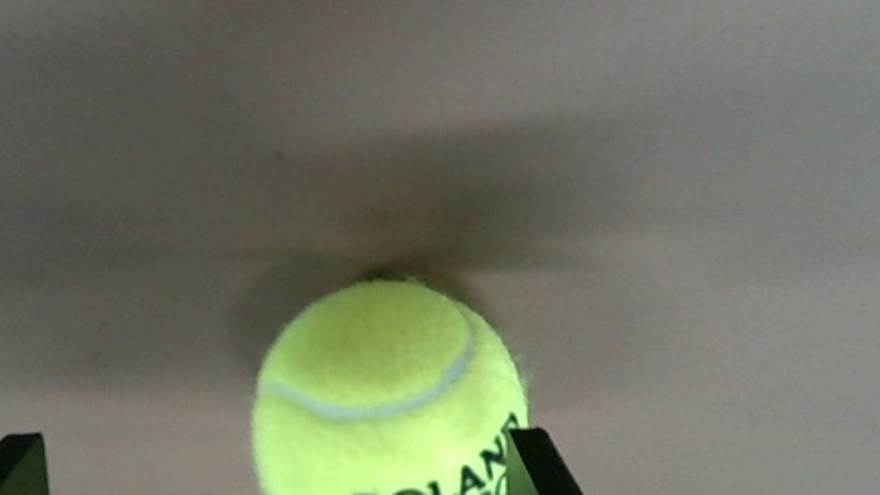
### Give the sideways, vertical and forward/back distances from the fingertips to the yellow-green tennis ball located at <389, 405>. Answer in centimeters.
2.3 centimetres to the right, 1.3 centimetres up and 0.9 centimetres back.

